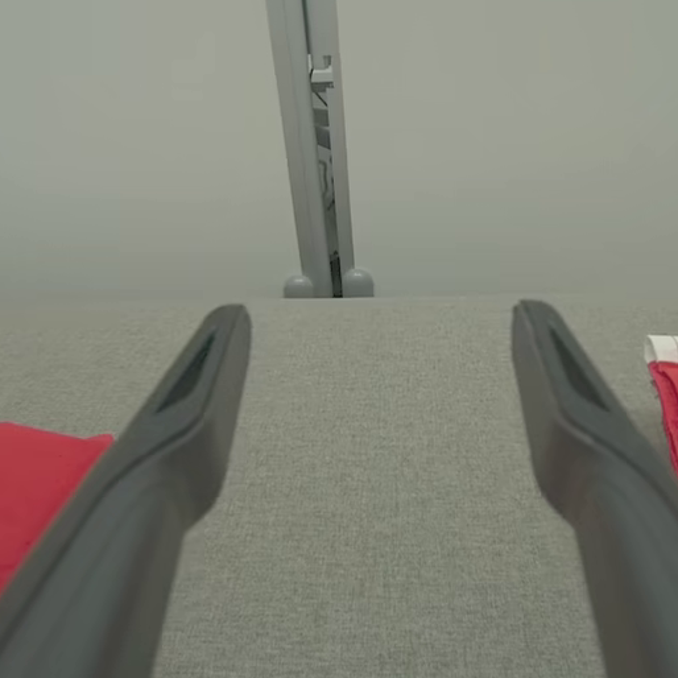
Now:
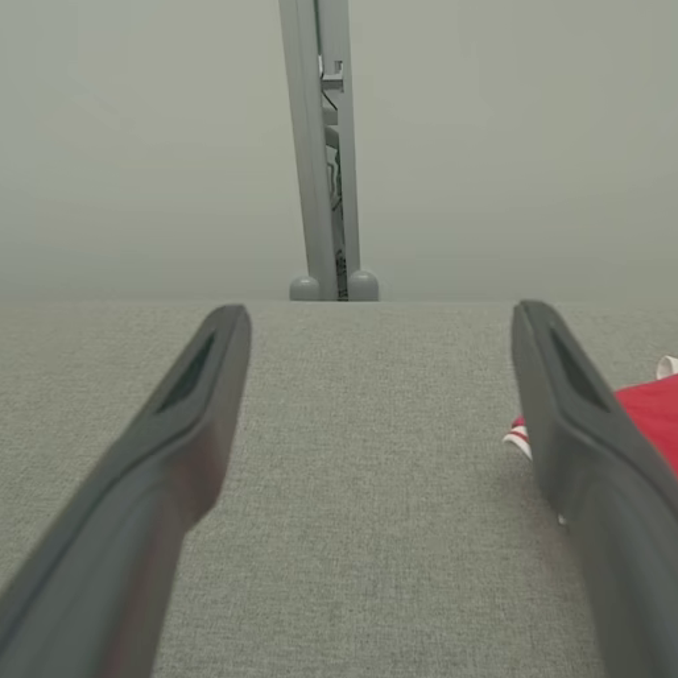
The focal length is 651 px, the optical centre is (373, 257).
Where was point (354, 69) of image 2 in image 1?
[343, 65]
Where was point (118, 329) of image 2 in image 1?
[103, 329]
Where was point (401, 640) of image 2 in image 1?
[389, 641]
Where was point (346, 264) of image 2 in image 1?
[340, 263]
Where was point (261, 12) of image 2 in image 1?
[248, 8]
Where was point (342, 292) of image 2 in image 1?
[337, 290]
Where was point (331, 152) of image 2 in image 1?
[323, 151]
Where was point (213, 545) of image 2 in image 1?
[195, 546]
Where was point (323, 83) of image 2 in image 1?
[314, 83]
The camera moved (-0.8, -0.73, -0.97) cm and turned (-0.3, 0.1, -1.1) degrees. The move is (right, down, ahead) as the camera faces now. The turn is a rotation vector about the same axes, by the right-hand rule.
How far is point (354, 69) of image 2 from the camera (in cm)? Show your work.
In image 1: (343, 65)
Lens distortion: small
With the camera's turn undone = (343, 65) rotated by (0.3, -0.1, 1.1) degrees = (346, 61)
Parallax in x = 346 - 354 = -8 px, too small to triangulate
Depth ≈ 71.8 cm
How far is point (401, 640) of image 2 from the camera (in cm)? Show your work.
In image 1: (389, 641)
Lens distortion: small
With the camera's turn undone = (389, 641) rotated by (0.3, -0.1, 1.1) degrees = (380, 637)
Parallax in x = 380 - 401 = -21 px
Pixels from centre = 380 - 373 = 7 px
Depth = (focal length · move right - pixels from centre · move ahead) / parallax = (651 · (-0.8) - 7 · (-0.97)) / (-21) = (-520.8 - (-6.79)) / (-21) = -514.01 / (-21) = 24.5 cm
